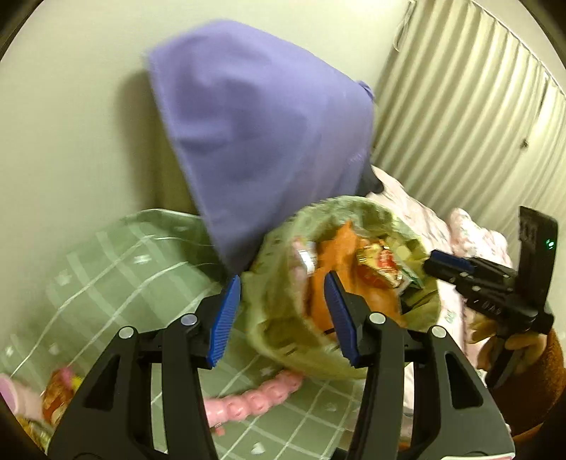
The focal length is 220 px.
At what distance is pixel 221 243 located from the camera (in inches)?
10.30

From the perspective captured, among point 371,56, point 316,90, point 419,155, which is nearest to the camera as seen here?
point 316,90

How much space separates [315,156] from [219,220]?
0.171 metres

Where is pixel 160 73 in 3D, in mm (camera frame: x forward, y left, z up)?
(140, 109, 140)

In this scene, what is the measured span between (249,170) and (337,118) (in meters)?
0.224

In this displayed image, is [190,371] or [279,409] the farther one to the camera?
[279,409]

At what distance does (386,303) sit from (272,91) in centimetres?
28.5

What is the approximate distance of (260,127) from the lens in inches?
9.20

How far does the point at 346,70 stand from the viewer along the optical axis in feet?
2.189

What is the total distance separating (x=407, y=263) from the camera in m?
0.272

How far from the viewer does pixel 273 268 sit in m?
0.205

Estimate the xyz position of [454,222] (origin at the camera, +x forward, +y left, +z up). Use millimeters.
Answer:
(1332, -1388, 41)

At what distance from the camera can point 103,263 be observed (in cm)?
17.6

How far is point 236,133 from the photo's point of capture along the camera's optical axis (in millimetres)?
226

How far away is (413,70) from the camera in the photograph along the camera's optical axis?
1199mm

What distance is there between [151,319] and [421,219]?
5.100ft

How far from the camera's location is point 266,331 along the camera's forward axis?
18.8 centimetres

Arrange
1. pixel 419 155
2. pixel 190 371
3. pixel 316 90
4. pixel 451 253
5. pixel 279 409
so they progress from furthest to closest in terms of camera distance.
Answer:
1. pixel 419 155
2. pixel 451 253
3. pixel 316 90
4. pixel 279 409
5. pixel 190 371

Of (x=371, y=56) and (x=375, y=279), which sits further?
(x=371, y=56)

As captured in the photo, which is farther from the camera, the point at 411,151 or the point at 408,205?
the point at 411,151

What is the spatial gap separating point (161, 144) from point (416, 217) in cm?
146.1

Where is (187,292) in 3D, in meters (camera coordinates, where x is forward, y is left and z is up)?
(0.221, 0.103, -0.073)

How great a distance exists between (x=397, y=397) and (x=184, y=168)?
248 mm
